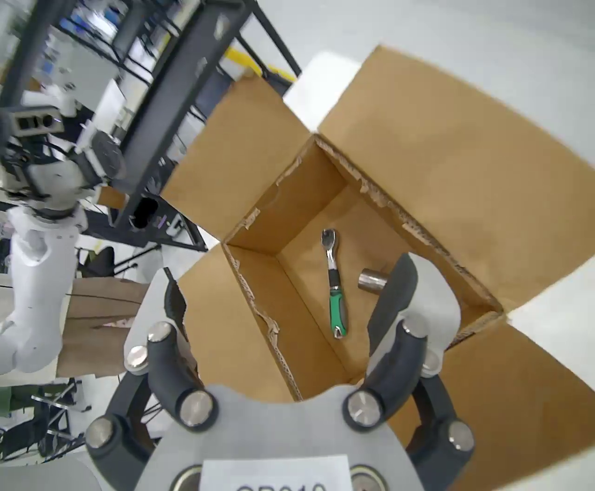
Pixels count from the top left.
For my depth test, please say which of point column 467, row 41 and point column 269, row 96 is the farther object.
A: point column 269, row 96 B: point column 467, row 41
B

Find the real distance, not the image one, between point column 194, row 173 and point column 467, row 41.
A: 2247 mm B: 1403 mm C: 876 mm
B

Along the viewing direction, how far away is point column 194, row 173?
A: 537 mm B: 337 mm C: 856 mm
B

